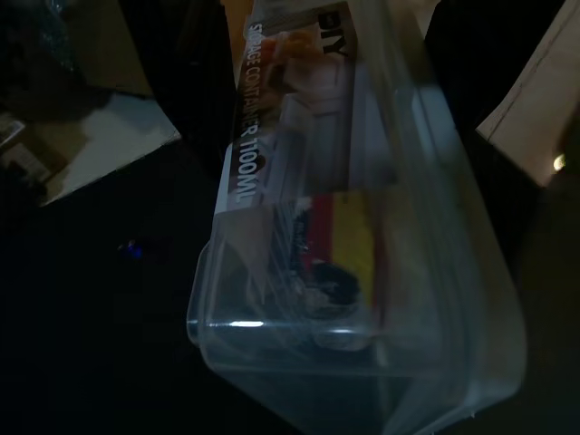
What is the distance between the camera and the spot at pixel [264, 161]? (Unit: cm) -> 8.4 cm
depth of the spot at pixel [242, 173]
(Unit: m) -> 0.086 m
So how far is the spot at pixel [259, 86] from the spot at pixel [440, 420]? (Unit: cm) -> 7.8 cm
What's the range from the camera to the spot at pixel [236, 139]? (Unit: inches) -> 3.7 in
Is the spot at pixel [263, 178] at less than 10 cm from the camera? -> Yes
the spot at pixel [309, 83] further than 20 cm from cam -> No
